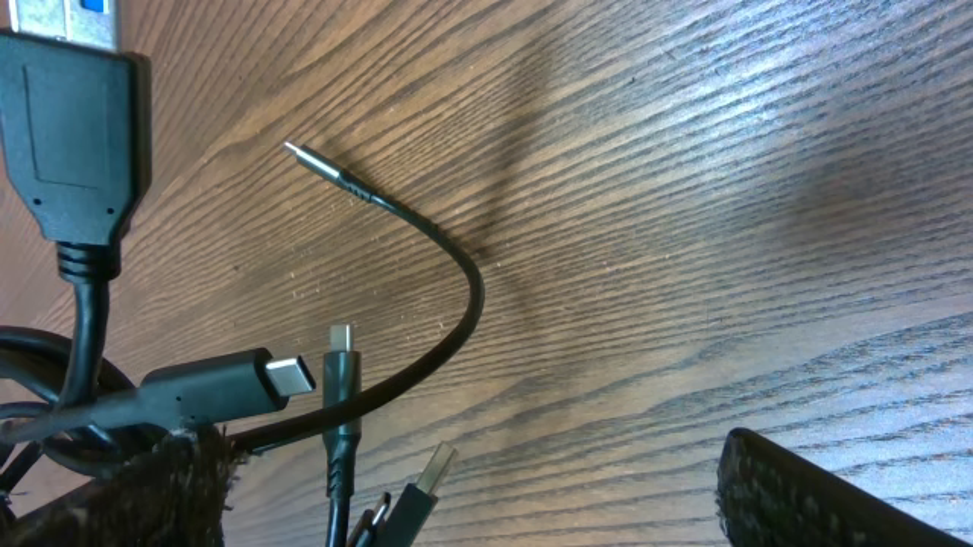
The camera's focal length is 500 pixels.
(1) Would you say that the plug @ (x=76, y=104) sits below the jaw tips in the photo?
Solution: no
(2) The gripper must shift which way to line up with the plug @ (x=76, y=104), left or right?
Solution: left
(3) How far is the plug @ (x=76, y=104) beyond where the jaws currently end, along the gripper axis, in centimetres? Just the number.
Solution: 4.2
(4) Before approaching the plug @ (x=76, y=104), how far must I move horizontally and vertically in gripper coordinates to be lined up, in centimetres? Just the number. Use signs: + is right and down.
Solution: (-9.1, -6.0)
